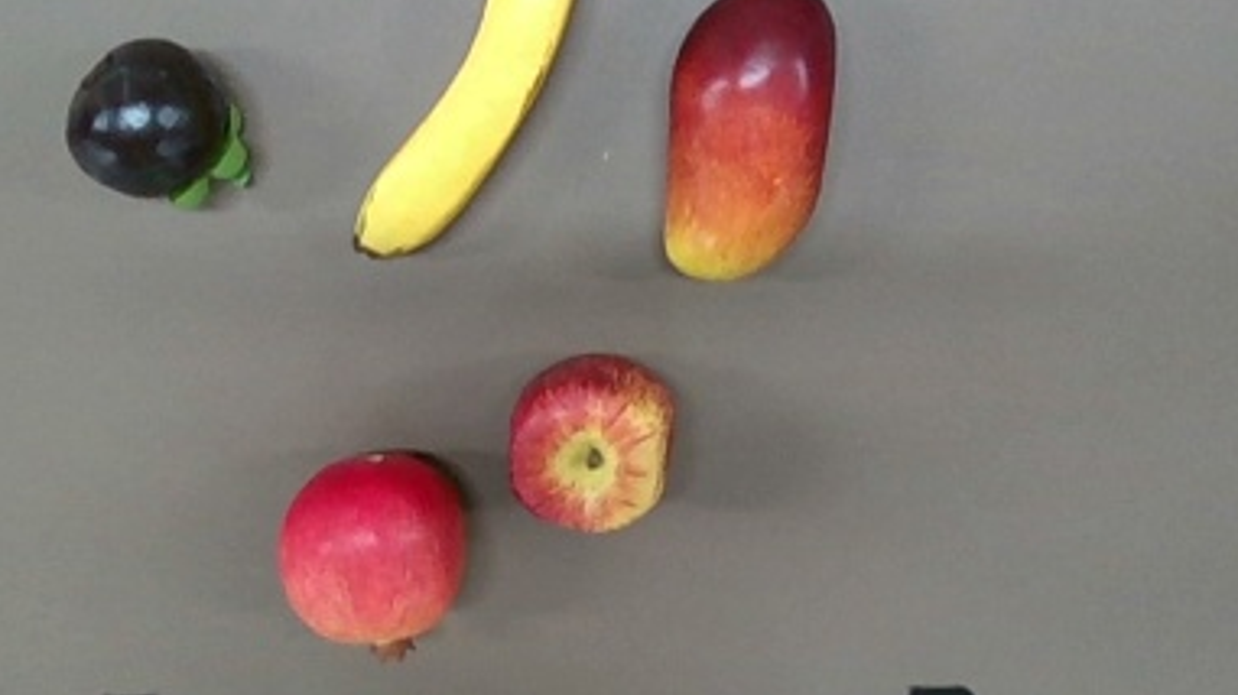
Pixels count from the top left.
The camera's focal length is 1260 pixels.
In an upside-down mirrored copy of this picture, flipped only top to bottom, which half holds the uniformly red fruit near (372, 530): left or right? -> left
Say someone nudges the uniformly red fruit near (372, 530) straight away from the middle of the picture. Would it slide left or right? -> left
